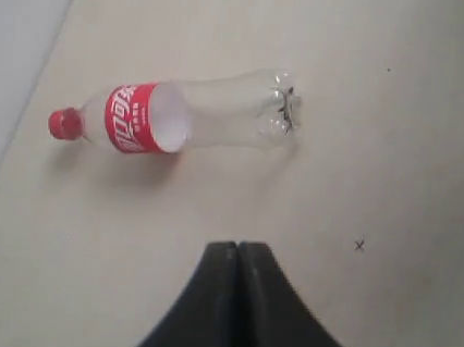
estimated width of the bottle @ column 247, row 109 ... 6.1 cm
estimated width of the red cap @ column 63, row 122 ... 3.1 cm
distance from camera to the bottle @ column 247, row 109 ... 45.7 cm
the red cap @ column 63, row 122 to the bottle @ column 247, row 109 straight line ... 17.4 cm
